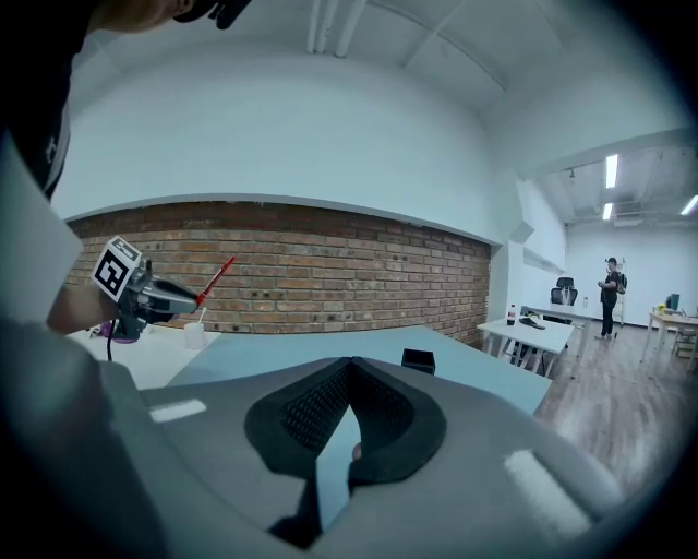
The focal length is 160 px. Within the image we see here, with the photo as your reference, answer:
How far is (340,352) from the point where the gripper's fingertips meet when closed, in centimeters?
60.2

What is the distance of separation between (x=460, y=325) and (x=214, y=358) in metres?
1.581

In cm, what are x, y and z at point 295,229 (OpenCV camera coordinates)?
(-28.2, -25.0, 79.9)

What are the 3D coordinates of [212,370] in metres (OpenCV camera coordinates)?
(-0.452, 0.299, 0.405)

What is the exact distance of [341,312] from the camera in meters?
0.886

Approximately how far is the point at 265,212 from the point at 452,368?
106.7 centimetres

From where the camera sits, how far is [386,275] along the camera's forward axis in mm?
960

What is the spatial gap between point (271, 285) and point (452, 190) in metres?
1.263

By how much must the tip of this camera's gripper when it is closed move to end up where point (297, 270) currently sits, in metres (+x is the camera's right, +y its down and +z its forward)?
(-0.261, -0.098, 0.704)

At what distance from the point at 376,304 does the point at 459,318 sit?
78.2 centimetres

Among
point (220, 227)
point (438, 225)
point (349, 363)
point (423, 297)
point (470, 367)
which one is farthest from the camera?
point (423, 297)

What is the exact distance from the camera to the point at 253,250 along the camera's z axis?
742 mm

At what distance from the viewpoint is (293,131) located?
25.19 inches

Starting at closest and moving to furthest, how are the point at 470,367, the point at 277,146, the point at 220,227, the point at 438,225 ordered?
1. the point at 470,367
2. the point at 277,146
3. the point at 220,227
4. the point at 438,225

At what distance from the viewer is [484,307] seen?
128.9cm

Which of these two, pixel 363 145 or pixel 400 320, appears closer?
pixel 363 145

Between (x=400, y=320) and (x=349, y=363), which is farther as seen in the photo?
(x=400, y=320)

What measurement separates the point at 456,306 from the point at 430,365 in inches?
39.25

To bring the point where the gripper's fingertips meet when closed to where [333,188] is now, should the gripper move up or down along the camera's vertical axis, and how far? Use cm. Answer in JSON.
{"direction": "up", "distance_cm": 47.7}

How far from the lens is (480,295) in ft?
4.124

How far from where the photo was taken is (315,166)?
2.246ft

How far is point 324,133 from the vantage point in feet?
2.245

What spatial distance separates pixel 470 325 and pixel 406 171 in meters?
1.318

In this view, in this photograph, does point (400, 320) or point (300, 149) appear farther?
point (400, 320)

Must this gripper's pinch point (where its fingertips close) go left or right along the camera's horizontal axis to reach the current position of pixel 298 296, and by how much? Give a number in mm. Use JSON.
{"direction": "left", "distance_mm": 258}

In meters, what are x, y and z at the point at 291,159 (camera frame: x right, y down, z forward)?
(-0.274, -0.556, 0.651)

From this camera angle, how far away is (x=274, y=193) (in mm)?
641
